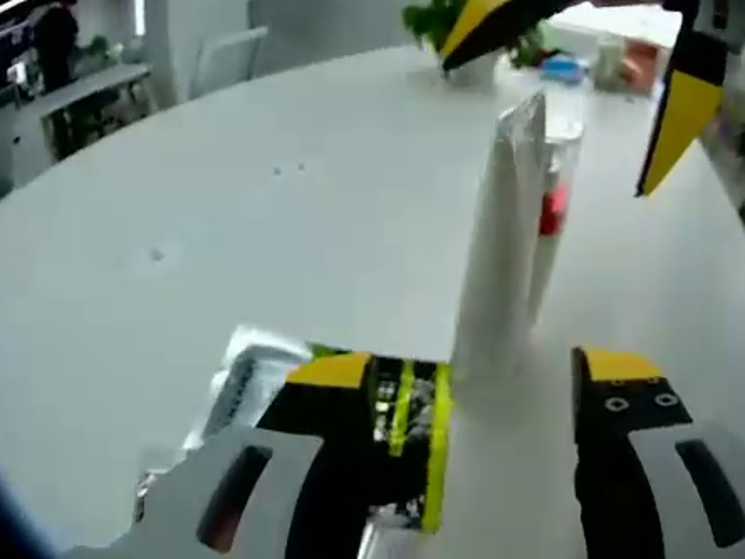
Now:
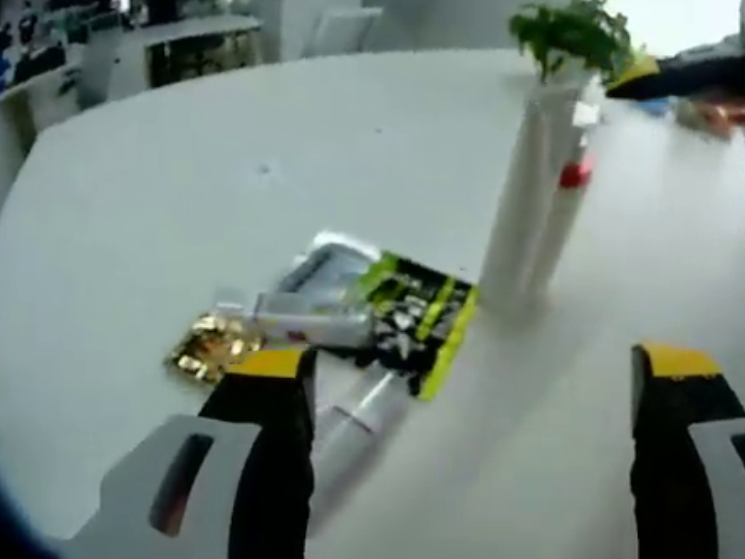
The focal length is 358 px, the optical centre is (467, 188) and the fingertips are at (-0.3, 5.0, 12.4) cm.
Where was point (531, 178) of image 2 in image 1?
[505, 225]
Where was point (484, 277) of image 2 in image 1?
[457, 348]
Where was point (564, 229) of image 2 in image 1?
[545, 272]
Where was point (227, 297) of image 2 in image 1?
[155, 462]
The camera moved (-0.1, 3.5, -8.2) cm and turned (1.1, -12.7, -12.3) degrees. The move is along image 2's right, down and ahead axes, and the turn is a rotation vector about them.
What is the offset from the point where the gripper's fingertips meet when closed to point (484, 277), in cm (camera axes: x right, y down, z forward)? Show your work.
Match in image 1: (457, 348)
Lens distortion: too large to triangulate
Estimated depth ≈ 23.9 cm
Right of the camera ≈ 1.1 cm
Down from the camera ≈ 6.1 cm
Offset = (right, down, depth) - fingertips = (1.1, 6.1, 23.9) - (-0.3, 5.0, 12.4) = (1.4, 1.1, 11.5) cm
Would the fingertips close on that exact spot? no
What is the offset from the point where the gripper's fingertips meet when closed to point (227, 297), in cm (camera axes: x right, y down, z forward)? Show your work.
Match in image 1: (155, 462)
Lens distortion: too large to triangulate
Estimated depth ≈ 20.8 cm
Right of the camera ≈ -17.5 cm
Down from the camera ≈ 7.9 cm
Offset = (right, down, depth) - fingertips = (-17.5, 7.9, 20.8) - (-0.3, 5.0, 12.4) = (-17.2, 2.9, 8.4) cm
Would the fingertips close on that exact spot? no
